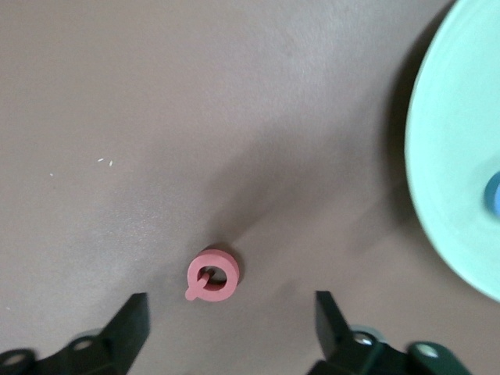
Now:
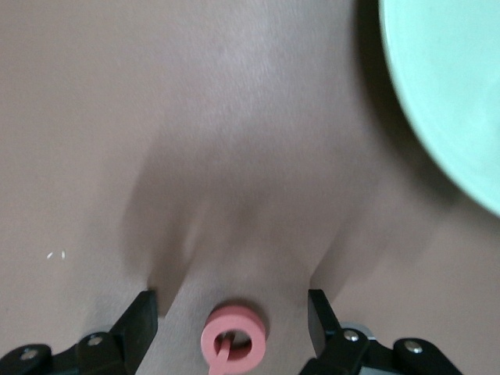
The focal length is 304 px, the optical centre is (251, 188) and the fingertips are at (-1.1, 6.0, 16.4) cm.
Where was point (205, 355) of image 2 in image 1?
[188, 278]
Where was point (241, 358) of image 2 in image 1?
[214, 290]
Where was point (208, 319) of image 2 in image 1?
[200, 253]
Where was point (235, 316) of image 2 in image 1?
[220, 258]
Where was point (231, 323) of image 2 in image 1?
[216, 262]
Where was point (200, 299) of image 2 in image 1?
[199, 236]
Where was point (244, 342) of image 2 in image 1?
[220, 280]
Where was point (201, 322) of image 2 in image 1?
[194, 253]
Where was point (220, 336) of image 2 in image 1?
[204, 268]
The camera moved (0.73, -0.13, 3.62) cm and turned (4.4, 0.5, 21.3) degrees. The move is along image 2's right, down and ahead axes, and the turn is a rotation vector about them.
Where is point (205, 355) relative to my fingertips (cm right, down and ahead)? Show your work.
In image 1: (188, 278)
Lens distortion: small
Corrected for the turn = (188, 278) rotated by (-4.4, -0.5, -21.3) degrees = (226, 322)
Shift in y = 322 - 355 = -33 px
Pixels from centre = 322 - 188 = 134 px
Depth = (focal length * move down - pixels from centre * move ahead) / shift = (304 * (-0.13) - 134 * 3.62) / (-33) = (-39.52 - 485.08) / (-33) = -524.6 / (-33) = 15.9 cm
Right of the camera: about -2.5 cm
Down from the camera: about 8.9 cm
Offset = (right, down, depth) - fingertips = (-2.5, 8.9, 15.9) - (-1.1, 6.0, 16.4) = (-1.4, 2.9, -0.5) cm
Between the fingers? no
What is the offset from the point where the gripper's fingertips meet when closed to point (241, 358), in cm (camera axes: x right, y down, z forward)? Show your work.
In image 1: (214, 290)
Lens distortion: small
Corrected for the turn = (214, 290) rotated by (-4.4, -0.5, -21.3) degrees = (255, 324)
Shift in y = 324 - 358 = -34 px
Pixels from centre = 324 - 188 = 136 px
Depth = (focal length * move down - pixels from centre * move ahead) / shift = (304 * (-0.13) - 136 * 3.62) / (-34) = (-39.52 - 492.32) / (-34) = -531.84 / (-34) = 15.6 cm
Right of the camera = (x - centre x) * depth / focal length = (241 - 251) * 15.6 / 304 = -0.5 cm
Down from the camera = (y - centre y) * depth / focal length = (358 - 188) * 15.6 / 304 = 8.7 cm
Offset = (right, down, depth) - fingertips = (-0.5, 8.7, 15.6) - (-1.1, 6.0, 16.4) = (0.6, 2.7, -0.8) cm
Between the fingers? no
